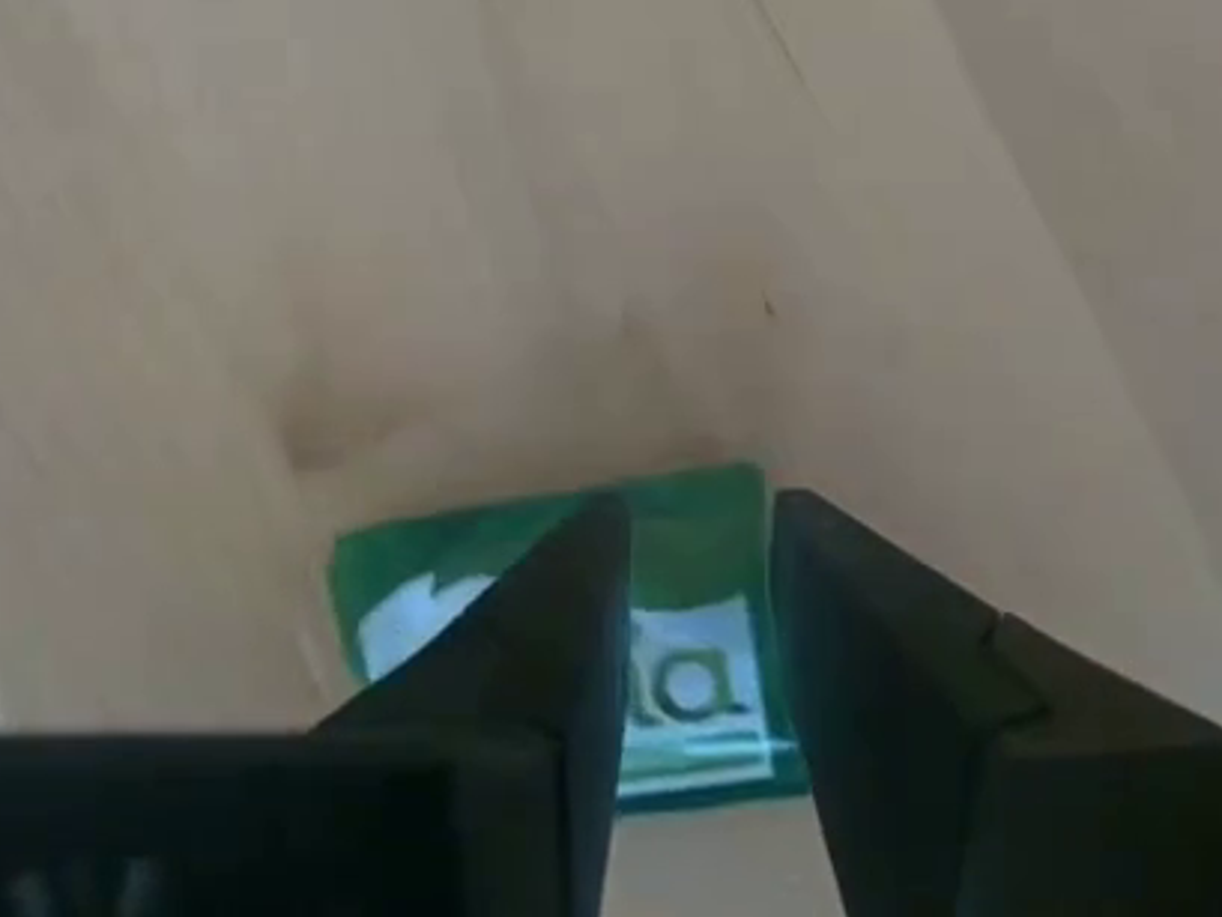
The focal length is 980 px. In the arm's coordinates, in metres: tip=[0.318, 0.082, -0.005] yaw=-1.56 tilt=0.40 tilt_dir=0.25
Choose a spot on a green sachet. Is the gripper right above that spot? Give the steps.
Green sachet: at (694, 631)
Where the gripper would land: (705, 539)
Offset right in the image: about -0.001 m
Offset up in the image: about -0.011 m
Image right, in the arm's axes = (cos(yaw), sin(yaw)) = (cos(-1.56), sin(-1.56)) = (0.011, -1.000)
Image up, in the arm's axes = (-sin(yaw), cos(yaw)) = (1.000, 0.011)
Move = offset right * image right + offset up * image up = -0.001 * (0.011, -1.000) + (-0.011) * (1.000, 0.011) = (-0.011, 0.001) m
Target = tip + move = (0.318, 0.082) + (-0.011, 0.001) = (0.307, 0.083) m
Distance to move = sqrt((-0.011)^2 + 0.001^2) = 0.011 m
Lined up (within 0.02 m)? 0.011 < 0.02, so yes
